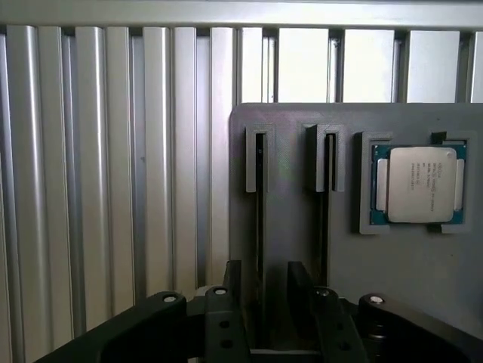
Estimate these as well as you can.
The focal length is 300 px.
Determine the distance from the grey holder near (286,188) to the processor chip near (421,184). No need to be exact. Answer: 3 in
